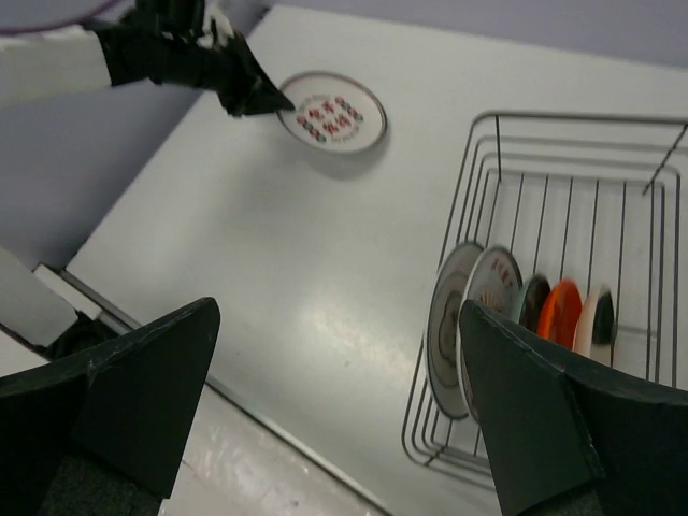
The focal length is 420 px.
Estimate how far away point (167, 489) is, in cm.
11.1
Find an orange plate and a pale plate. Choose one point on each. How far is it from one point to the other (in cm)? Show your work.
Orange plate: at (562, 306), depth ~ 38.5 cm
Pale plate: at (340, 118), depth ~ 68.8 cm
Gap across the image ~ 34.4 cm
Depth gap = 68.8 - 38.5 = 30.3 cm
Straight-line distance = sqrt(gap across the image**2 + depth gap**2) = sqrt(34.4**2 + 30.3**2) = 45.8 cm
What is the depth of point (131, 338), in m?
0.103
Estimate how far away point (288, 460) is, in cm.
50.0
